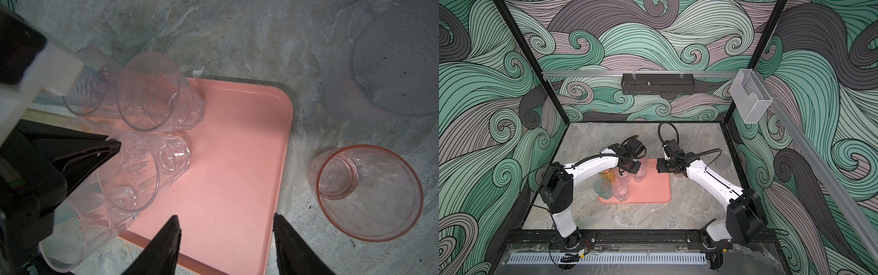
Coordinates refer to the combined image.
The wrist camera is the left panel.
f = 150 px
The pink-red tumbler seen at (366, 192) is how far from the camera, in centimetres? About 17.9 centimetres from the camera.
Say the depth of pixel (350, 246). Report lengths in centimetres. Around 19.6 centimetres.
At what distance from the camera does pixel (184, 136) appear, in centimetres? Roughly 25.8 centimetres.
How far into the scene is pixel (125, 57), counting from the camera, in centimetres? I'd say 30.1 centimetres.
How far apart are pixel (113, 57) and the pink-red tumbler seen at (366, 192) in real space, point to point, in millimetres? Around 457 millimetres.
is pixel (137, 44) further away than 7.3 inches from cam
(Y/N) Y
